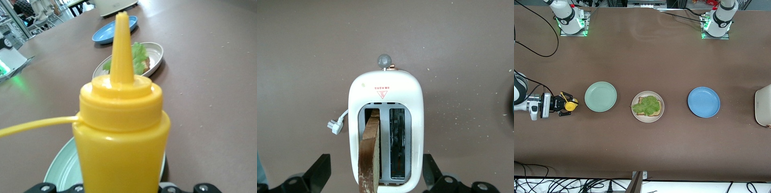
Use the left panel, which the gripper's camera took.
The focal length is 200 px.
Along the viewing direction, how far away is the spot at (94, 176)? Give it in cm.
8.0
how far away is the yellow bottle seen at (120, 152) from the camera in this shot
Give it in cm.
7.2
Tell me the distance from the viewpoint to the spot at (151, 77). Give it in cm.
47.2
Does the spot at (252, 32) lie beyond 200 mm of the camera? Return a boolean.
True
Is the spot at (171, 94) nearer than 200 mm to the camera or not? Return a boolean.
False
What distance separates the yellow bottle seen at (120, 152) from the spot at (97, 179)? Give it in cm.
1.8
